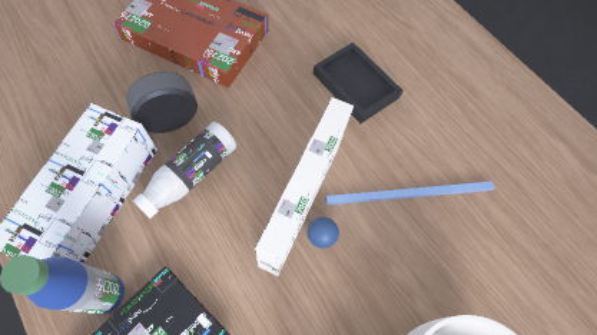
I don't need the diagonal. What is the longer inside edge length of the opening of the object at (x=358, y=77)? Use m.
0.09
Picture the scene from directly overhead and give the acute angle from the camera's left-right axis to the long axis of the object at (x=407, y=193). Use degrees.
7
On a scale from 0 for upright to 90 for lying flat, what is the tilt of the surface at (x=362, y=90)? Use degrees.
90
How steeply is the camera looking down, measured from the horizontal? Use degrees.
64
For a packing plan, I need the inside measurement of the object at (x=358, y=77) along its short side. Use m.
0.06
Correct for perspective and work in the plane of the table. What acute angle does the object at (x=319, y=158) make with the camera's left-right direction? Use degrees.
66
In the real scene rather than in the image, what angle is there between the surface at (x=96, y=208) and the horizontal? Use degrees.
90
